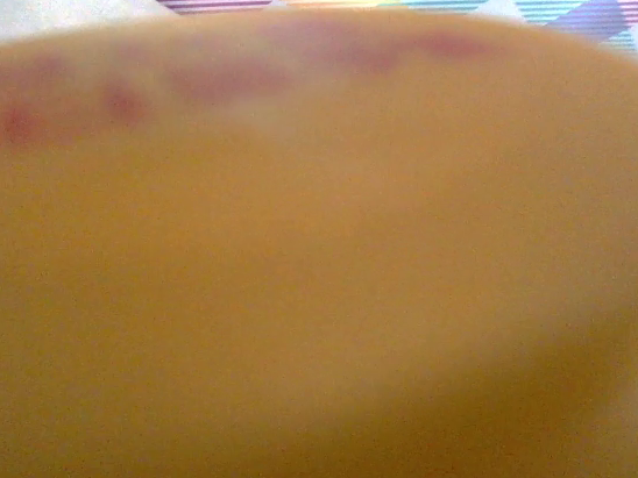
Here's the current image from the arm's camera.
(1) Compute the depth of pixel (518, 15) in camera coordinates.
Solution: Depth: 52.5 centimeters.
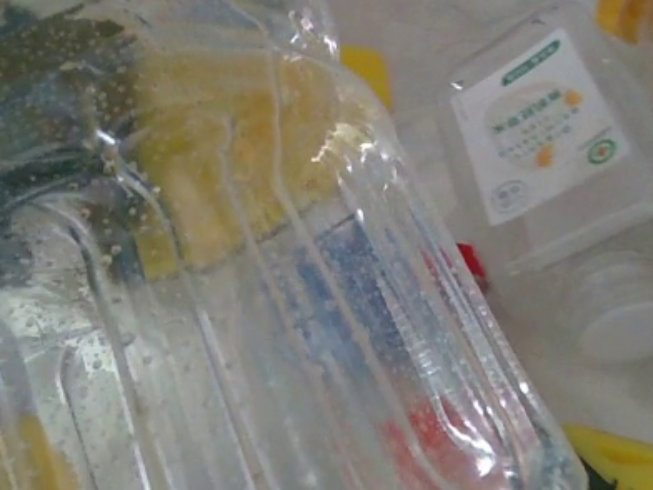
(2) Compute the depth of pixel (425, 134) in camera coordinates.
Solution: Depth: 41.0 centimeters.
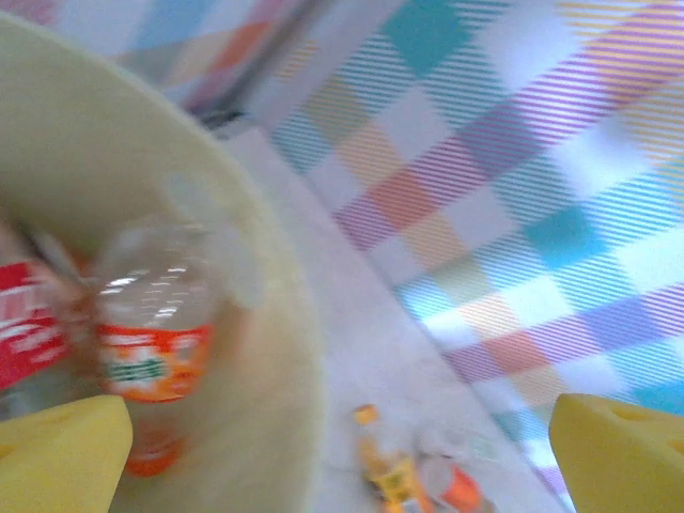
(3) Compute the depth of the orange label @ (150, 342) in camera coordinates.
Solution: Depth: 20.5 centimeters.
